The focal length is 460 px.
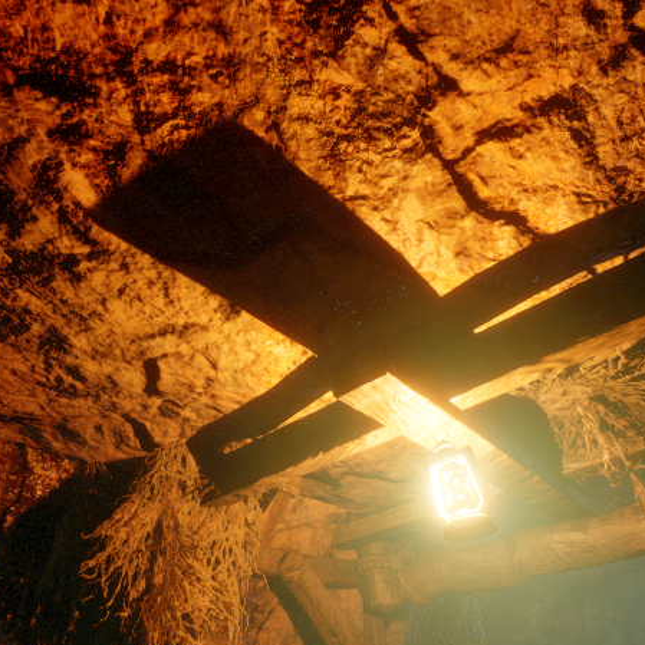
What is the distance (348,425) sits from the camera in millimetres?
2579

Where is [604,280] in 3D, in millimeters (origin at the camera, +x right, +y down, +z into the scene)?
(1230, -186, 2059)

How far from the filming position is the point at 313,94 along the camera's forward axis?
1342mm

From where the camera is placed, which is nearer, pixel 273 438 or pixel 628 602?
pixel 273 438

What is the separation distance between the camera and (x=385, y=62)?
130cm

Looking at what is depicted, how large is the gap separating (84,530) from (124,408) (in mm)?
705

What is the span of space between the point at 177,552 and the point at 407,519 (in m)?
2.24

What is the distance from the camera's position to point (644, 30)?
1.44 metres

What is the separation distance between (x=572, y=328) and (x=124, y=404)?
2384mm

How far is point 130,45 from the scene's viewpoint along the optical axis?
1157 millimetres

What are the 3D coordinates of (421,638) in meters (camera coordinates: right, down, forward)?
(1.21, 3.90, 5.85)

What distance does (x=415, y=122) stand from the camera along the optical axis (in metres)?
1.49

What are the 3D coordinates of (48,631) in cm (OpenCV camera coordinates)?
(-165, 184, 274)

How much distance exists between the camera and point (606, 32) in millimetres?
1429

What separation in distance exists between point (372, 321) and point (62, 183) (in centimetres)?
151

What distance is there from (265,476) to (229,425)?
44cm

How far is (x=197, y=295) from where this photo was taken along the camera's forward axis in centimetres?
209

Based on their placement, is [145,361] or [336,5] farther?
[145,361]

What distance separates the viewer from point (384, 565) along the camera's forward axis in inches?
175

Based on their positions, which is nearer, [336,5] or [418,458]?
[336,5]

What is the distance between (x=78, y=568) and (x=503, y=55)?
333 centimetres

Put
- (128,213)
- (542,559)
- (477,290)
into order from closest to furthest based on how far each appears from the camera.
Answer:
1. (128,213)
2. (477,290)
3. (542,559)

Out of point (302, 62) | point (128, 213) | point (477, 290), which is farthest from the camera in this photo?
point (477, 290)
